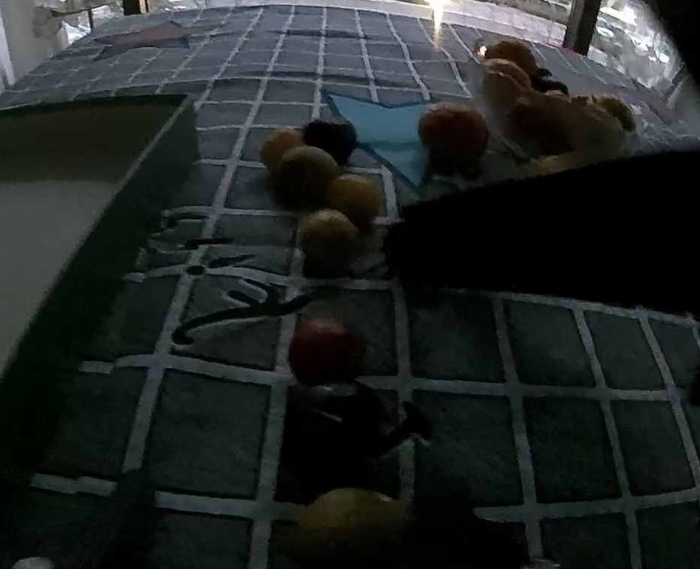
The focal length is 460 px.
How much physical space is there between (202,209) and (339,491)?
140 mm

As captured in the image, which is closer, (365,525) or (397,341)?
(365,525)

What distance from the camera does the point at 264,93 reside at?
11.78 inches

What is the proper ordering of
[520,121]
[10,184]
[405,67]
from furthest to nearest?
[405,67]
[520,121]
[10,184]

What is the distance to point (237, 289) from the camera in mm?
161

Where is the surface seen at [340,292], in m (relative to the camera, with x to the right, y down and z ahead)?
(-0.003, 0.003, 0.168)

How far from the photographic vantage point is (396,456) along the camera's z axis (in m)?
0.125

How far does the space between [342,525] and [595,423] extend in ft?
0.328

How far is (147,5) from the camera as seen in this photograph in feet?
4.799

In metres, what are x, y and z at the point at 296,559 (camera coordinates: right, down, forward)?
(-0.012, 0.069, 0.101)

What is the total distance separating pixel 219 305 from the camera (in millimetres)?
155

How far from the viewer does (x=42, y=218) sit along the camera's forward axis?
18.4cm

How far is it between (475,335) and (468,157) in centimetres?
12.1

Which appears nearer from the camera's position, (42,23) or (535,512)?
(535,512)

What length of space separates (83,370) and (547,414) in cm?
15.4

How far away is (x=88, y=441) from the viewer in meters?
0.113

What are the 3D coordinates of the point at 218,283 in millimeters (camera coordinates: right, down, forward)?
(-47, -1, 162)

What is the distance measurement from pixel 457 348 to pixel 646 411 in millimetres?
82

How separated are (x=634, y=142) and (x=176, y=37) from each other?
1.417 ft

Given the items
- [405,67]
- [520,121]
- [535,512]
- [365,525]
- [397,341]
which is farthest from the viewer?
[405,67]

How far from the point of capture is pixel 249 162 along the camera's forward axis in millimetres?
228

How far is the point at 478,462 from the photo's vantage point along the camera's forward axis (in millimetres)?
126

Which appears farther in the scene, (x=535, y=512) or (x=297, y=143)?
(x=297, y=143)
